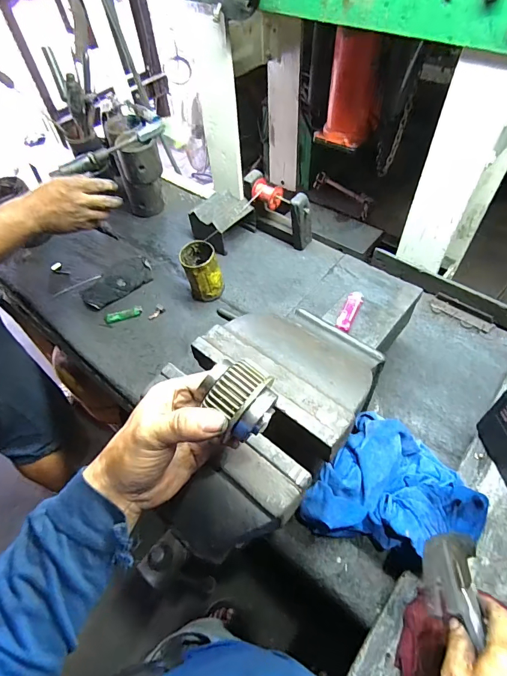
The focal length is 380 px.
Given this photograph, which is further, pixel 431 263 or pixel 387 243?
pixel 387 243

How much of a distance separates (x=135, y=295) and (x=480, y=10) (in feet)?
2.573

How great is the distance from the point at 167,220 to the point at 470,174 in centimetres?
71.6

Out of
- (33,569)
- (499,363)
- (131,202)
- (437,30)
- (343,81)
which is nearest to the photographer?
(33,569)

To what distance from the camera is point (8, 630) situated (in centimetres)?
26.8

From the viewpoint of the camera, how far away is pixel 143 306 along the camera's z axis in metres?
0.847

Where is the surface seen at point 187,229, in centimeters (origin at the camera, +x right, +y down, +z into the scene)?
(-17.6, -29.1, 100.4)

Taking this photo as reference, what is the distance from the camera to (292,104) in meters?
1.193

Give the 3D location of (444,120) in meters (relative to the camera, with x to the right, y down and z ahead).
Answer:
(0.354, -0.402, 0.696)

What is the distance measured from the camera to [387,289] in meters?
0.639

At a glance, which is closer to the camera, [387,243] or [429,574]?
[429,574]

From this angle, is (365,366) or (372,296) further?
(372,296)

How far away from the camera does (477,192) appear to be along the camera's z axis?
39.98 inches

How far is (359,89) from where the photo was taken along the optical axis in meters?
0.884

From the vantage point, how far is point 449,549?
1.299 feet

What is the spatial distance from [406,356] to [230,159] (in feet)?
2.580

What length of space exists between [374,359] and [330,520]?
0.217 metres

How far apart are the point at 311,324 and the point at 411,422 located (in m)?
0.271

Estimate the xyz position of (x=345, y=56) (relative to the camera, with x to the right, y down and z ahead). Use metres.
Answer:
(0.205, -0.628, 0.838)

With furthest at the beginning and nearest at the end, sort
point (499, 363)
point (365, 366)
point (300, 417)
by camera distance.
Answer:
point (499, 363) > point (365, 366) > point (300, 417)

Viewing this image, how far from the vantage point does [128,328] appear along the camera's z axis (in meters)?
0.826

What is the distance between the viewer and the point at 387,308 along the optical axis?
0.611m

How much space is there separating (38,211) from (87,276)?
31.3 cm
